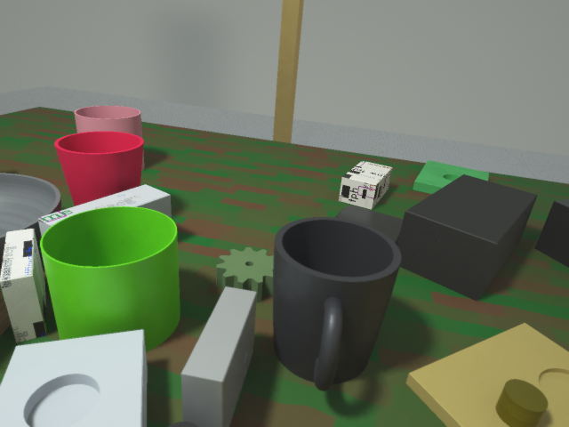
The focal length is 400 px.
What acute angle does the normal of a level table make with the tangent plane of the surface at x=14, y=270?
90°
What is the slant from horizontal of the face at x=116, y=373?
0°
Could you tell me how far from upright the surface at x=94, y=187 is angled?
8°
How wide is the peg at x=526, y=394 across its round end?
2 cm
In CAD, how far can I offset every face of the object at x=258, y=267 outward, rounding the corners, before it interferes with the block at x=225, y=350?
5 cm
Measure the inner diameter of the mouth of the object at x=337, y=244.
7 cm
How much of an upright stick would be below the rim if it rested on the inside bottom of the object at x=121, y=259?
7 cm
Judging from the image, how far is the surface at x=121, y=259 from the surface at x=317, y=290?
17 cm
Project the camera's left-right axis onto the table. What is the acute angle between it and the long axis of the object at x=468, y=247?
49°
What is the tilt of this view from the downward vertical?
65°
